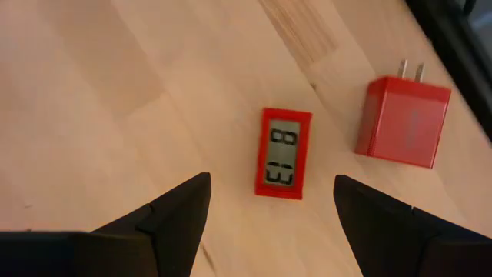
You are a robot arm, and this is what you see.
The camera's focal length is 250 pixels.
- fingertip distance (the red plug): 10.8 cm.
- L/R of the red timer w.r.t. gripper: Right.
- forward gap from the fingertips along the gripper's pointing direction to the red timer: 6.6 cm.
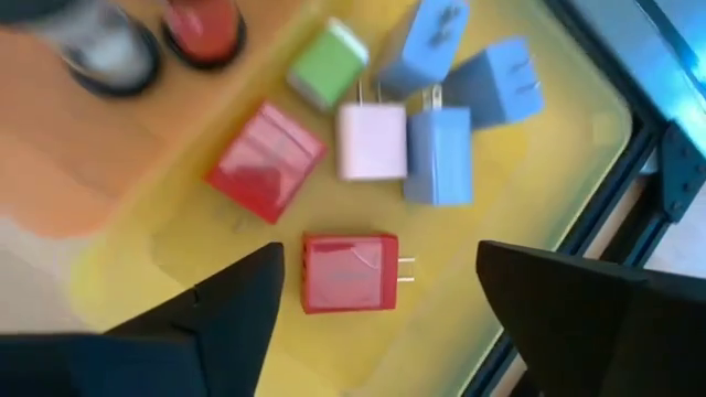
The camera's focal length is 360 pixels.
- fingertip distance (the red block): 10.3 cm.
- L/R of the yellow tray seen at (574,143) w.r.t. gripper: Right.
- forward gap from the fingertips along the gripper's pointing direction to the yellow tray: 18.5 cm.
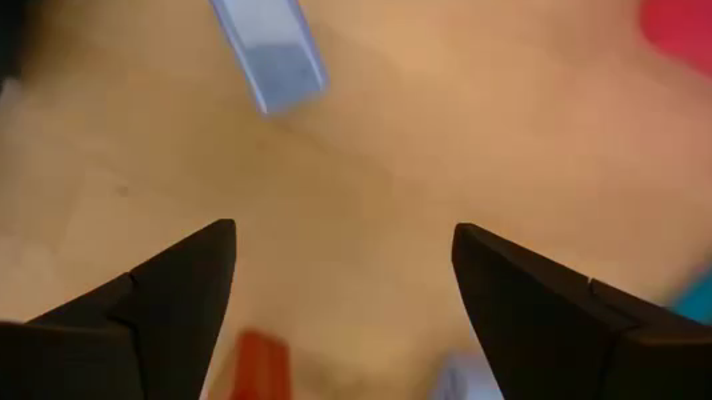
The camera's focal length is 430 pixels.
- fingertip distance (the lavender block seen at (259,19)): 7.5 cm.
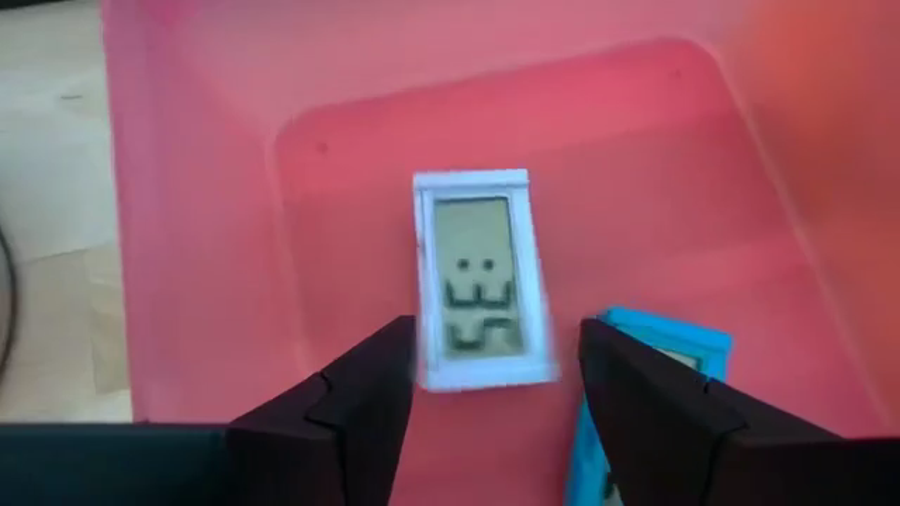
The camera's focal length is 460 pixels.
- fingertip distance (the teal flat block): 5.7 cm.
